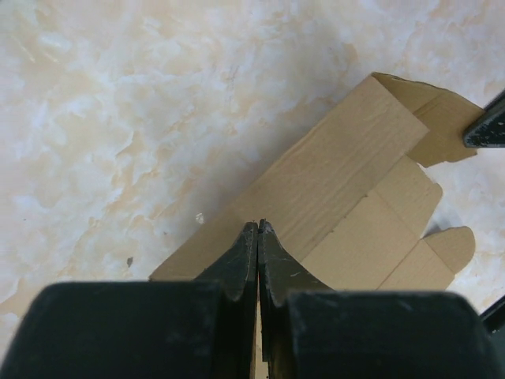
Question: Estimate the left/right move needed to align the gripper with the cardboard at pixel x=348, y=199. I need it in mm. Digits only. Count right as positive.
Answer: 51

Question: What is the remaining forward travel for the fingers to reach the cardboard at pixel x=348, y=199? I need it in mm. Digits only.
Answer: 29

